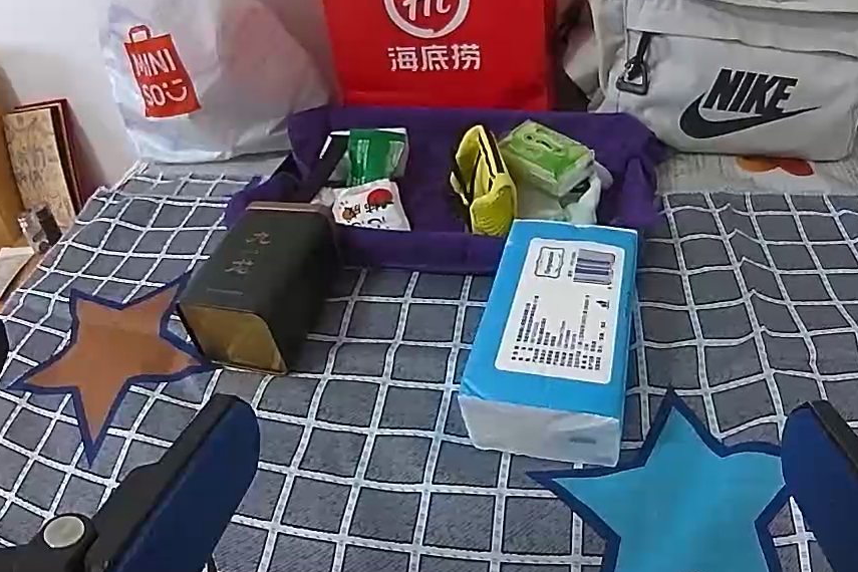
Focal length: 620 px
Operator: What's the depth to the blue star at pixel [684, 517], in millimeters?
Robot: 310 millimeters
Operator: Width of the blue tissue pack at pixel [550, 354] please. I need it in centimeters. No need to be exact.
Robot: 9 centimeters
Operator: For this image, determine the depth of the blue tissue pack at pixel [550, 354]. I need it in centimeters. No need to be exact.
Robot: 34 centimeters
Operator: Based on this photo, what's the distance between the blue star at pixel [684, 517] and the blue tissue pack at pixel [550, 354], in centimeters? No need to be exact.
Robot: 12 centimeters
